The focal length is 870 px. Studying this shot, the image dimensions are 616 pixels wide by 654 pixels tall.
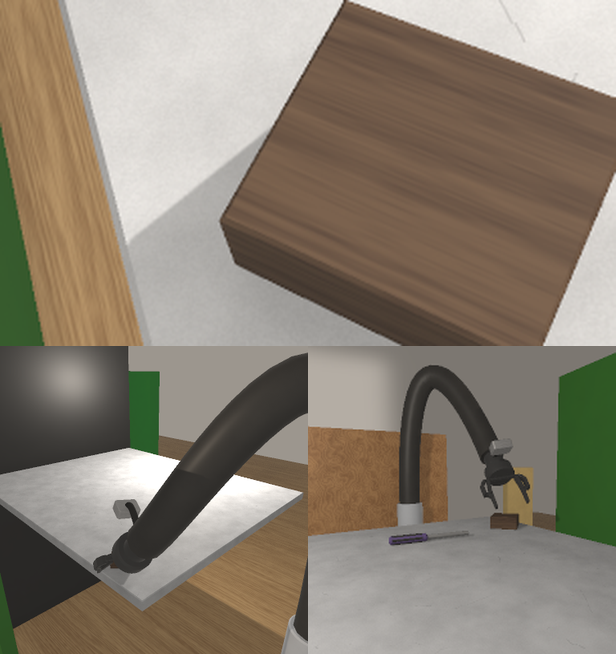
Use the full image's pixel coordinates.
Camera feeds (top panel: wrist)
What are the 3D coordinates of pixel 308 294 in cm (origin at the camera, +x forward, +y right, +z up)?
(17.2, 0.0, -2.4)

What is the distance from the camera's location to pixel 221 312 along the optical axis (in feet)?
0.581

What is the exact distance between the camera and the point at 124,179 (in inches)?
7.49

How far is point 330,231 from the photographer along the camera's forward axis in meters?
0.154

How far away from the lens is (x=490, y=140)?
0.160m

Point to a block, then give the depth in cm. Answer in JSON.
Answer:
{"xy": [429, 193], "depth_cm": 15.6}

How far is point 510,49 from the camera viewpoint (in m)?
0.199

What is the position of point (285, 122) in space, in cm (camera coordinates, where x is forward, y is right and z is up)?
(16.3, -0.4, 0.9)

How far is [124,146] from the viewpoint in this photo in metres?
0.193

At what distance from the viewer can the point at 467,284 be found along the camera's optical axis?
15.0 centimetres

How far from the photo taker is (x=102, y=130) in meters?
0.195
